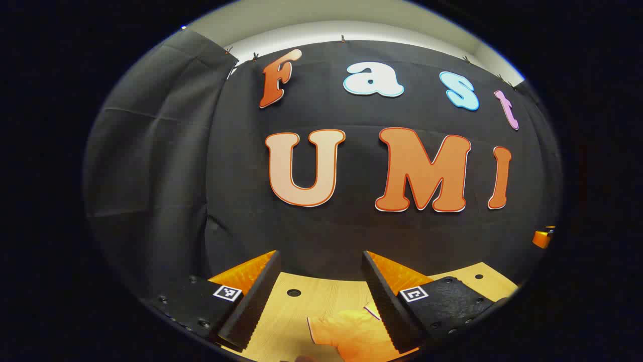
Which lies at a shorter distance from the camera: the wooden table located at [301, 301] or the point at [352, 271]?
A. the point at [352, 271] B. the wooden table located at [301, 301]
B
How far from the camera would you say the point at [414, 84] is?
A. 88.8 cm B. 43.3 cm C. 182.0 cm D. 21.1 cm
B
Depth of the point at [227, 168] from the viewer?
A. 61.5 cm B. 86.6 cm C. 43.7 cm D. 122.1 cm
A
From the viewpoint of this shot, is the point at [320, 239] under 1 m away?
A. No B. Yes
B
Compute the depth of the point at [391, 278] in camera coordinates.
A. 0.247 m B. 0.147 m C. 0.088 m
C
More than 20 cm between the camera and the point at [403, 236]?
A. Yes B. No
A
